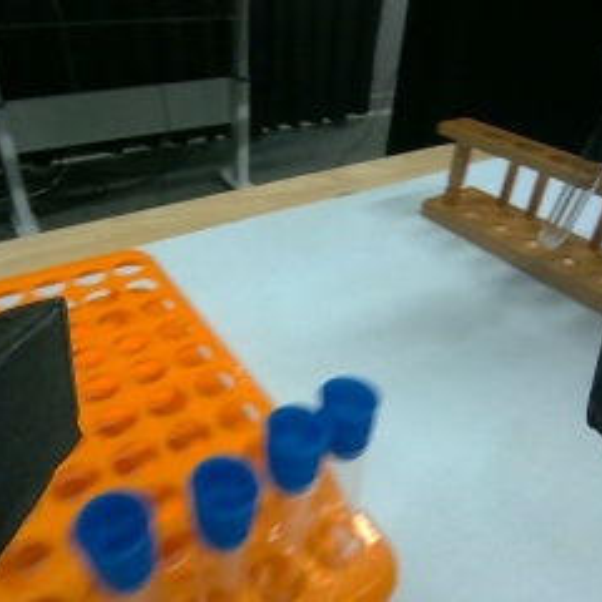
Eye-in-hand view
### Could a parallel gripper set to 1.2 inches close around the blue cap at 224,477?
Yes.

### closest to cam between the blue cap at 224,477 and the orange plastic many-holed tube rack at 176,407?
The blue cap.

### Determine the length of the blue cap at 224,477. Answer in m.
~0.021 metres.

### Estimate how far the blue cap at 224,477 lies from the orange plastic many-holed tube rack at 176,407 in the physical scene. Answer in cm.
~11.6 centimetres.

